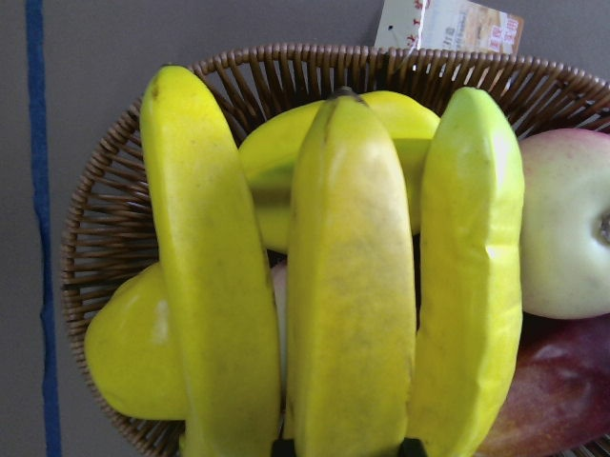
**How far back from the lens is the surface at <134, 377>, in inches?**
I'd say 6.8 inches.

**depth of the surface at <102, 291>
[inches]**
8.9 inches.

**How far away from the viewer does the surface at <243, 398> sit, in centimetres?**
15.3 centimetres from the camera.

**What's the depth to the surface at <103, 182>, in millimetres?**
It's roughly 210 millimetres from the lens.

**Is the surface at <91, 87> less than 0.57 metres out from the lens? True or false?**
true

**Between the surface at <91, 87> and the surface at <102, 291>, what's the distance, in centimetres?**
11.3 centimetres

